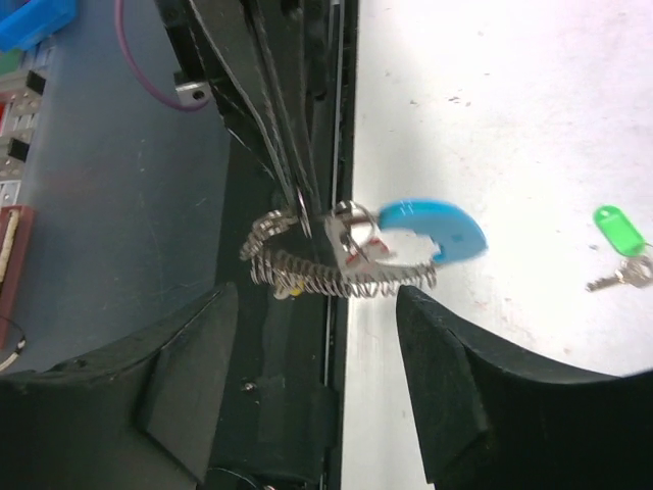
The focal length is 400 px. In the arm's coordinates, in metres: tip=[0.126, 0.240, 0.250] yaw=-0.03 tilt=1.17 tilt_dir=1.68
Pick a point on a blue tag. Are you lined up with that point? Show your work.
Blue tag: pixel (439, 219)
Spot straight below the gripper: (402, 333)
Gap right in the picture ≈ 0.045 m
Gap up in the picture ≈ 0.036 m
Picture right, in the arm's axes = (cos(yaw), sin(yaw)) = (cos(-0.03), sin(-0.03)) = (1.000, -0.030)
Picture up, in the arm's axes = (-sin(yaw), cos(yaw)) = (0.030, 1.000)
Move = gap right × picture right + gap up × picture up = 0.045 × (1.000, -0.030) + 0.036 × (0.030, 1.000) = (0.046, 0.035) m
Target = tip + move = (0.126, 0.240) + (0.046, 0.035) = (0.172, 0.275) m
Distance to move = √(0.046² + 0.035²) = 0.058 m
Lined up (within 0.02 m)? 0.058 ≥ 0.02, so no
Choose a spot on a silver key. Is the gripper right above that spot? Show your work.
Silver key: pixel (636, 271)
Spot straight below the gripper: (402, 333)
Gap right in the picture ≈ 0.198 m
Gap up in the picture ≈ 0.048 m
Picture right, in the arm's axes = (cos(yaw), sin(yaw)) = (cos(-0.03), sin(-0.03)) = (1.000, -0.030)
Picture up, in the arm's axes = (-sin(yaw), cos(yaw)) = (0.030, 1.000)
Move = gap right × picture right + gap up × picture up = 0.198 × (1.000, -0.030) + 0.048 × (0.030, 1.000) = (0.199, 0.042) m
Target = tip + move = (0.126, 0.240) + (0.199, 0.042) = (0.325, 0.282) m
Distance to move = √(0.199² + 0.042²) = 0.203 m
Lined up (within 0.02 m)? 0.203 ≥ 0.02, so no
